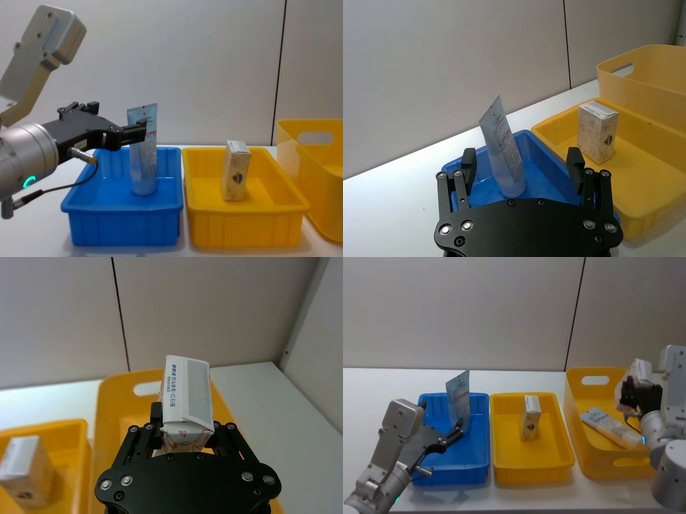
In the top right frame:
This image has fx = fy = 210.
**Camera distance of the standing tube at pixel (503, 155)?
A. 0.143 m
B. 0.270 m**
B

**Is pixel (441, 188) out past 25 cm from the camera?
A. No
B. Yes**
A

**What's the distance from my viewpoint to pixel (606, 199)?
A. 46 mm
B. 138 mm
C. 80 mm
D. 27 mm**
B

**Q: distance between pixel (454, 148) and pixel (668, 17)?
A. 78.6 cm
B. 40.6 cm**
A

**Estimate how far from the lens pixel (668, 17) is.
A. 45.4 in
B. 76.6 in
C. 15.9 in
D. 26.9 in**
D

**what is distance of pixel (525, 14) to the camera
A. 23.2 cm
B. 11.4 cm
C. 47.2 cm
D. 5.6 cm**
C

